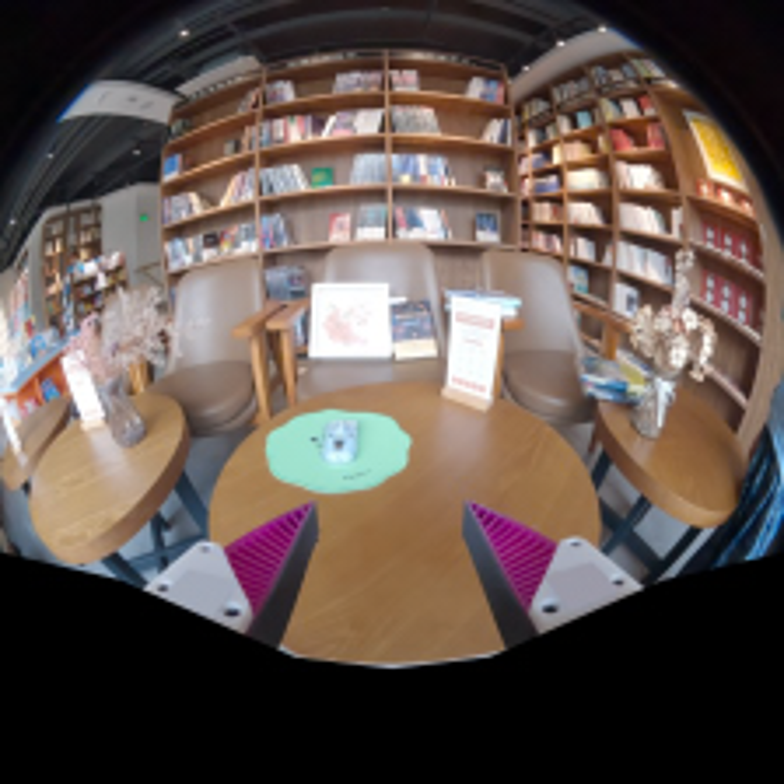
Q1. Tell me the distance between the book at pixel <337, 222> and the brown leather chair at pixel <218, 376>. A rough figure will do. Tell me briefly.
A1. About 60 in, straight-line.

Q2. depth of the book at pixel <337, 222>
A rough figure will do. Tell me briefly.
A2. I'd estimate 77 in.

